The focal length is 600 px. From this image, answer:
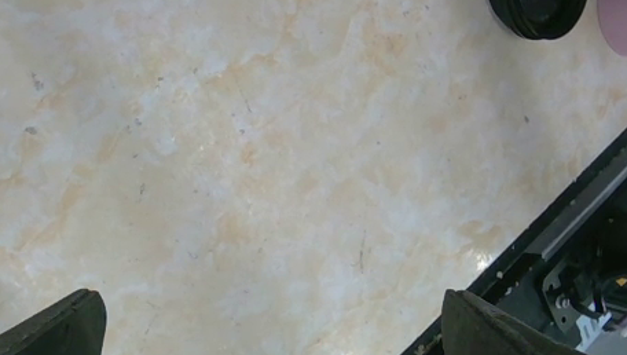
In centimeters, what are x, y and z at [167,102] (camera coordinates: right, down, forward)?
(-8.6, -4.4, 34.9)

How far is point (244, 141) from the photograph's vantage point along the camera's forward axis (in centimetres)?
37.8

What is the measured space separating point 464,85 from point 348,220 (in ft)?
0.477

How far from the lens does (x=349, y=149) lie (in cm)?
42.4

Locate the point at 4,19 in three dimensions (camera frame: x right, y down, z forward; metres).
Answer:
(-0.158, -0.080, 0.298)

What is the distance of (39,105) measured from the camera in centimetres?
31.0

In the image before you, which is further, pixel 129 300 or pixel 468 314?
pixel 129 300

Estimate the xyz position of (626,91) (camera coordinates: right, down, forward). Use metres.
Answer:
(0.297, -0.081, 0.596)

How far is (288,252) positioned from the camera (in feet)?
1.321

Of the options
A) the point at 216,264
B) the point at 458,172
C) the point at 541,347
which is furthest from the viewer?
the point at 458,172

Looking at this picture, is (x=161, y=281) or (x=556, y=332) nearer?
(x=161, y=281)

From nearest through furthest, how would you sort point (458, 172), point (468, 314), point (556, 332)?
point (468, 314), point (458, 172), point (556, 332)

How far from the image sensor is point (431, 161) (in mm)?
467

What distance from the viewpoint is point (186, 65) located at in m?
0.354

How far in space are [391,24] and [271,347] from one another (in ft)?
0.793

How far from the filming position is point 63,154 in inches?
12.52

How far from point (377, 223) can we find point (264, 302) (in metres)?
0.105

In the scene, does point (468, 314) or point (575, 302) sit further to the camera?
point (575, 302)

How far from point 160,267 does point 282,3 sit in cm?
18.2

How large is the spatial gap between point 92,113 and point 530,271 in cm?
39.5

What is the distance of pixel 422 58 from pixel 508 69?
0.093 meters

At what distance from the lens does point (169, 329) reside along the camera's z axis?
1.180 ft

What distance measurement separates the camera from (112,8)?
32.8 centimetres
